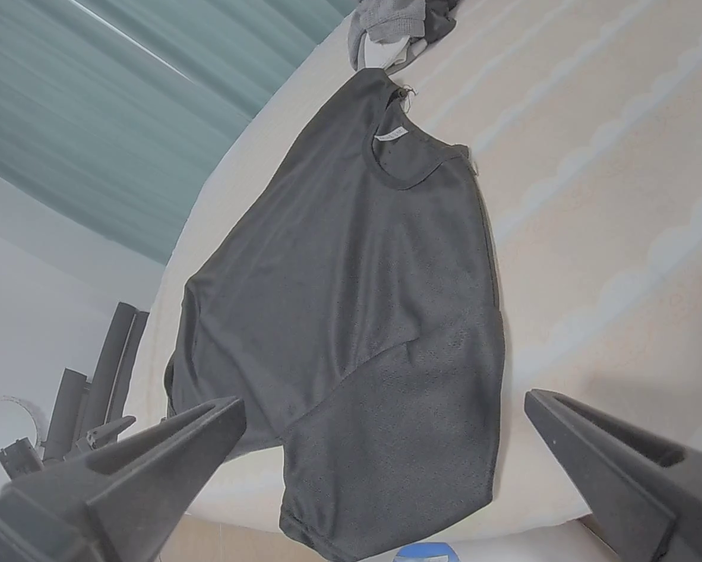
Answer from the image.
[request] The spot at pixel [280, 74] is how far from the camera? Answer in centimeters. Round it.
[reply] 140
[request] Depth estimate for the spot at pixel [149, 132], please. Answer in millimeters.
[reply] 1559
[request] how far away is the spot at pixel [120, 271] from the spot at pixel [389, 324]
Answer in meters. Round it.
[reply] 2.79
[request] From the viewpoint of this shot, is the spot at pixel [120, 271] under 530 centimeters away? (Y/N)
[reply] Y
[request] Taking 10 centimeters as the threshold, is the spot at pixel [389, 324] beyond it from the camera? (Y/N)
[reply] Y
